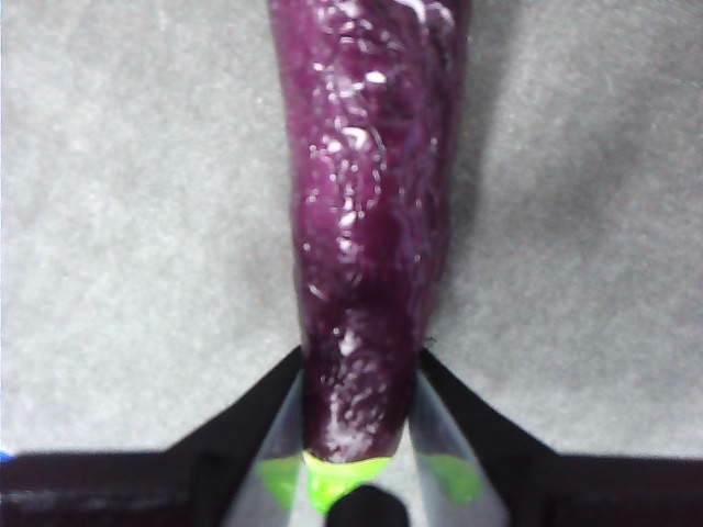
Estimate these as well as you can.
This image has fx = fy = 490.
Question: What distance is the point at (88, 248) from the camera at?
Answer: About 5.9 inches.

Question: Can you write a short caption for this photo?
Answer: A gripper closes around the end of a shiny purple eggplant with a bright green tip.

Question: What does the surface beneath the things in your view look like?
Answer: It is a plain, grey, slightly mottled surface.

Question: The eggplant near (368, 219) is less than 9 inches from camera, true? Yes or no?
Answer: Yes

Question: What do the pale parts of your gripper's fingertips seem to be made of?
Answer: They seem to be made of clear or translucent plastic.

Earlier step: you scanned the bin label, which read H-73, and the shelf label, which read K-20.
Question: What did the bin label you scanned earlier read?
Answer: The bin label read H-73.

